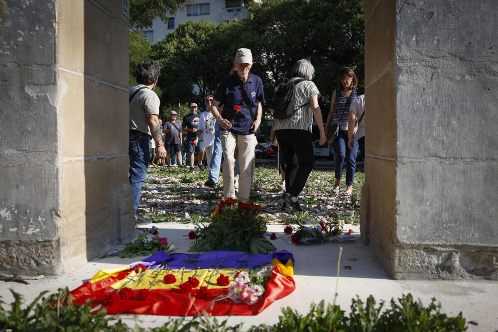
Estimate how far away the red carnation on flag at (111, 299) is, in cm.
277.7
